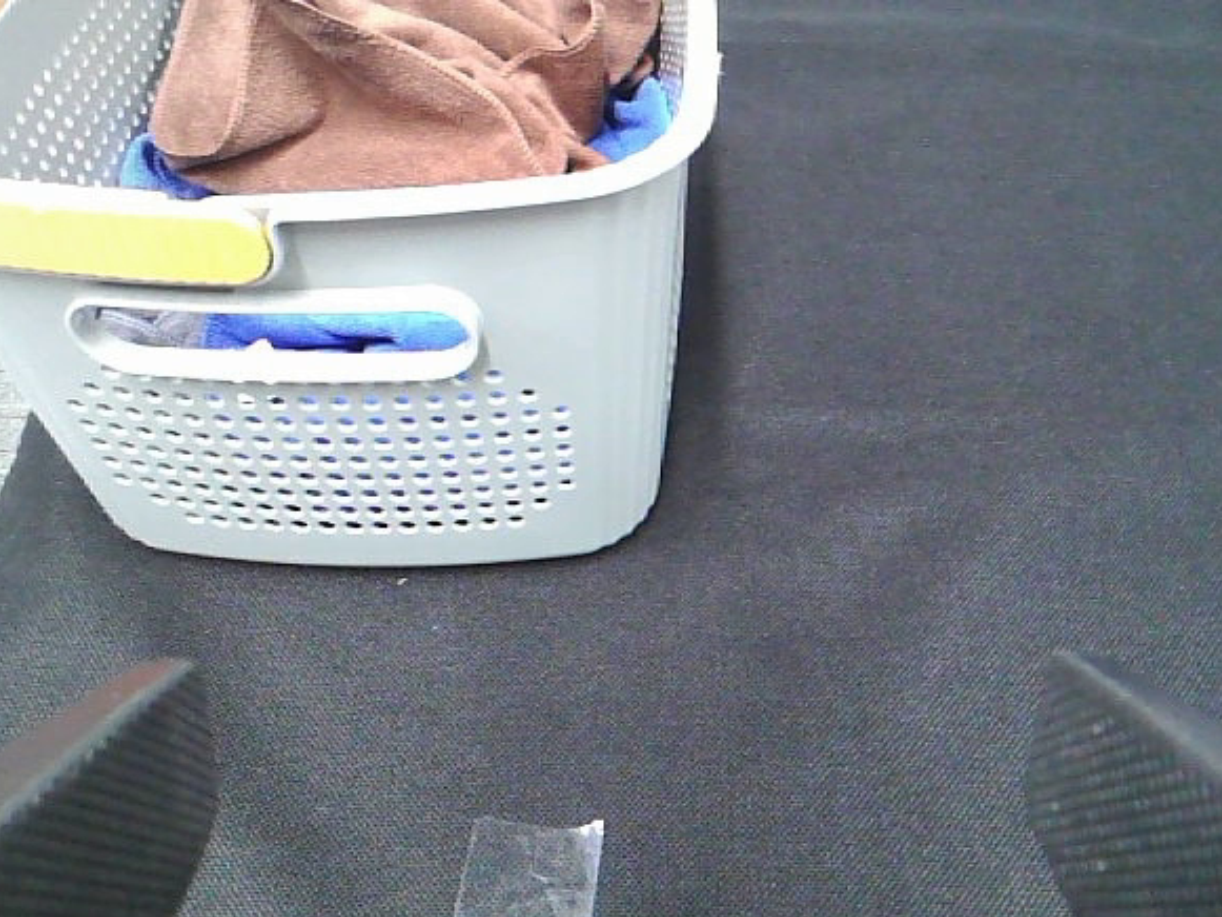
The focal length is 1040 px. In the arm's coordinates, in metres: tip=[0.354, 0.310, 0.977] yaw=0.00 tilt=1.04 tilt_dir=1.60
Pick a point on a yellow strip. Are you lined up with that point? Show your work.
Yellow strip: at (112, 236)
Going straight down, the gripper lands: below the image
Gap right in the image ≈ -0.137 m
Gap up in the image ≈ 0.169 m
Image right, in the arm's axes = (cos(yaw), sin(yaw)) = (cos(0.00), sin(0.00)) = (1.000, 0.000)
Image up, in the arm's axes = (-sin(yaw), cos(yaw)) = (0.000, 1.000)
Move = gap right · image right + gap up · image up = -0.137 · (1.000, 0.000) + 0.169 · (0.000, 1.000) = (-0.137, 0.169) m
New position = tip + move = (0.354, 0.310) + (-0.137, 0.169) = (0.217, 0.479) m
Distance to move = √((-0.137)² + 0.169²) = 0.218 m
Lined up (within 0.02 m)? 0.218 ≥ 0.02, so no
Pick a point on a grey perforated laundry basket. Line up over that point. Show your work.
Grey perforated laundry basket: at (377, 442)
Going straight down, the gripper lands: below the image
Gap right in the image ≈ -0.086 m
Gap up in the image ≈ 0.176 m
Image right, in the arm's axes = (cos(yaw), sin(yaw)) = (cos(0.00), sin(0.00)) = (1.000, 0.000)
Image up, in the arm's axes = (-sin(yaw), cos(yaw)) = (0.000, 1.000)
Move = gap right · image right + gap up · image up = -0.086 · (1.000, 0.000) + 0.176 · (0.000, 1.000) = (-0.086, 0.176) m
New position = tip + move = (0.354, 0.310) + (-0.086, 0.176) = (0.268, 0.486) m
Distance to move = √((-0.086)² + 0.176²) = 0.196 m
Lined up before the move (within 0.02 m)? 0.196 ≥ 0.02, so no
